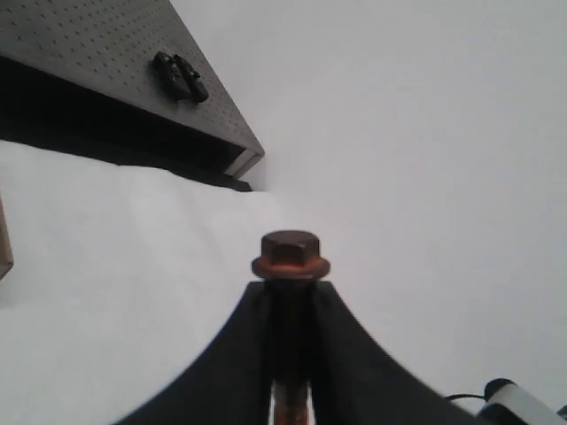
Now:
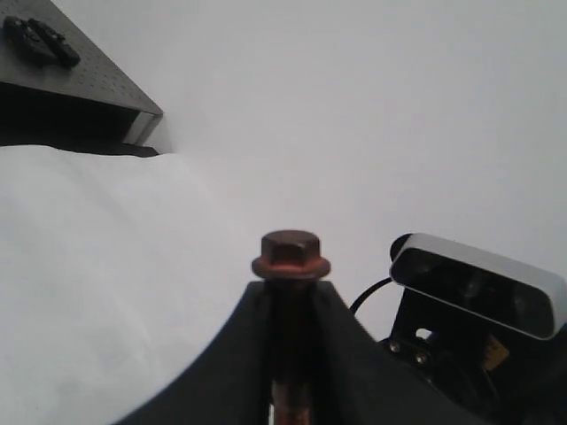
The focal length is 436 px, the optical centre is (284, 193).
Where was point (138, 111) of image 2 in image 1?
[244, 148]
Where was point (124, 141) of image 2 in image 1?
[225, 173]
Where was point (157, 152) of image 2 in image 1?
[251, 189]
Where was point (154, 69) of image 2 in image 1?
[266, 113]
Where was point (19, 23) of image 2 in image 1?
[167, 59]
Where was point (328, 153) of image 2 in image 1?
[414, 226]
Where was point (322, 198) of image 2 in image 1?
[398, 269]
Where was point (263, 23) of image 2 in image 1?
[376, 91]
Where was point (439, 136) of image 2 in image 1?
[536, 237]
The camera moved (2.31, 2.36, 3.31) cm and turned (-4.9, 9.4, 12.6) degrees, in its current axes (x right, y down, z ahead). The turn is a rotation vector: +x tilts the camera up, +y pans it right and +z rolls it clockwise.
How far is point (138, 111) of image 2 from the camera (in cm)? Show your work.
Same point in image 1: (244, 148)
Lens distortion: small
Without the rotation = (244, 148) rotated by (4.9, -9.4, -12.6) degrees = (156, 126)
Disparity in x = 156 - 138 = 18 px
Pixels from centre = 156 - 284 = -128 px
Depth = (focal length * move right - pixels from centre * move ahead) / disparity = (436 * 2.31 - (-128) * 3.31) / 18 = (1007.16 - (-423.68)) / 18 = 1430.84 / 18 = 79.5 cm
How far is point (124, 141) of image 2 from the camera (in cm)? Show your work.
Same point in image 1: (225, 173)
Lens distortion: small
Without the rotation = (225, 173) rotated by (4.9, -9.4, -12.6) degrees = (142, 156)
Disparity in x = 142 - 124 = 18 px
Pixels from centre = 142 - 284 = -142 px
Depth = (focal length * move right - pixels from centre * move ahead) / disparity = (436 * 2.31 - (-142) * 3.31) / 18 = (1007.16 - (-470.02)) / 18 = 1477.18 / 18 = 82.1 cm
